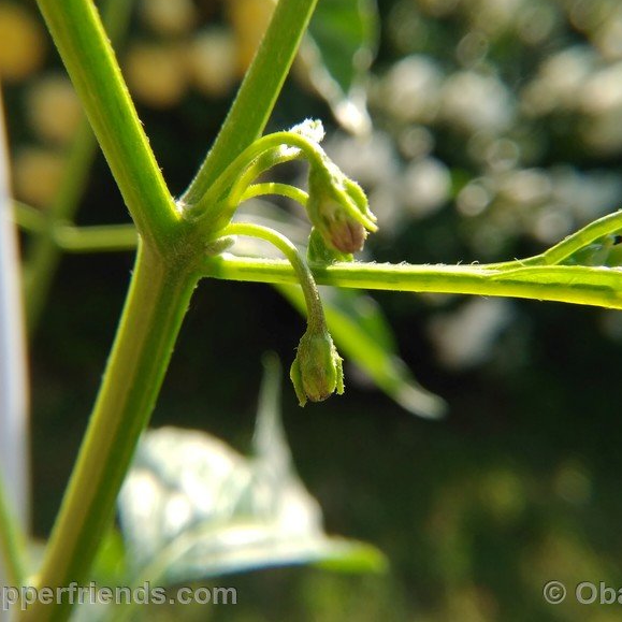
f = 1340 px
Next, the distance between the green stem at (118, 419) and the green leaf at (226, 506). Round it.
~7 centimeters

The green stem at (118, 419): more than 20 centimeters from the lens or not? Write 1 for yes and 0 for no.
0

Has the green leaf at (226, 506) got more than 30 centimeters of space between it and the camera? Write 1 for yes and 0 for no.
0

